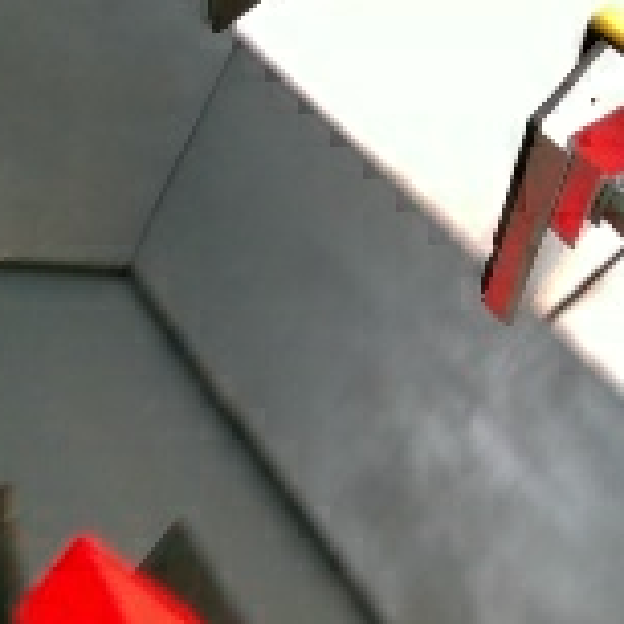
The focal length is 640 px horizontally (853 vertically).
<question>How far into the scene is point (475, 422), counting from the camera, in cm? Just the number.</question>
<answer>42.8</answer>
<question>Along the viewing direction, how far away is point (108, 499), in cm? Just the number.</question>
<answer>33.8</answer>
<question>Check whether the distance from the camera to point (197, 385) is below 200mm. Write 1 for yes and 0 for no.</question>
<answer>0</answer>
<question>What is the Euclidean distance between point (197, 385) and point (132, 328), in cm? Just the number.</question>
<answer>5.7</answer>
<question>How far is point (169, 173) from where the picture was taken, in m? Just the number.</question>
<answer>0.537</answer>
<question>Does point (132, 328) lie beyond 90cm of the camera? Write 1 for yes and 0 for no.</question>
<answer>0</answer>
